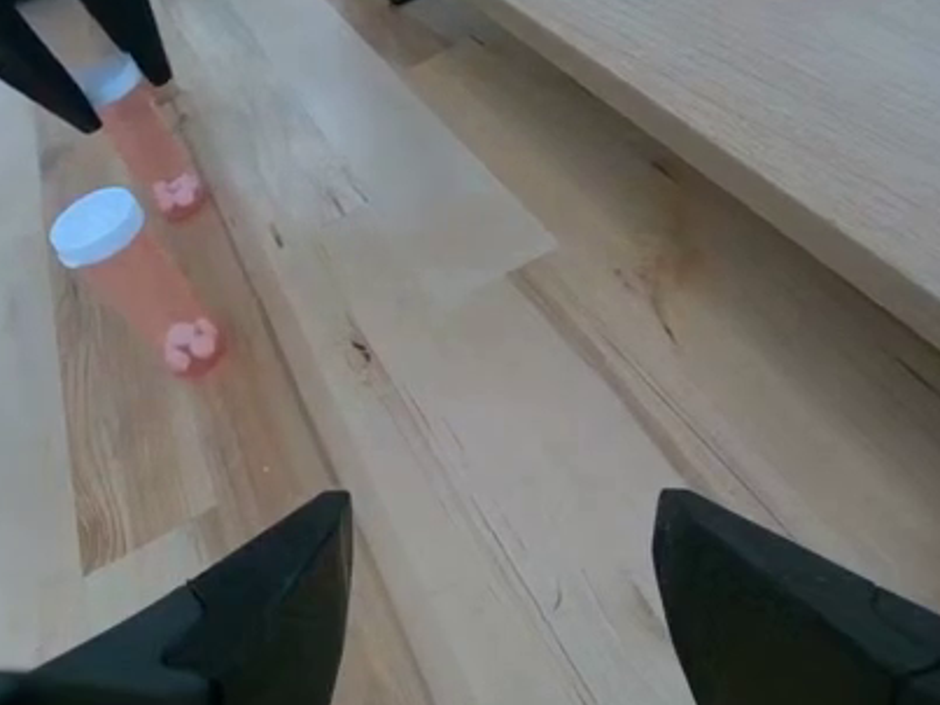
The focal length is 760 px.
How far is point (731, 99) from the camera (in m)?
0.197
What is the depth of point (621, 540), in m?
0.181
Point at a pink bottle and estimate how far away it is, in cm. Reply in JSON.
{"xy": [106, 246], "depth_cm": 21.6}
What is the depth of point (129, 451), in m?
0.246
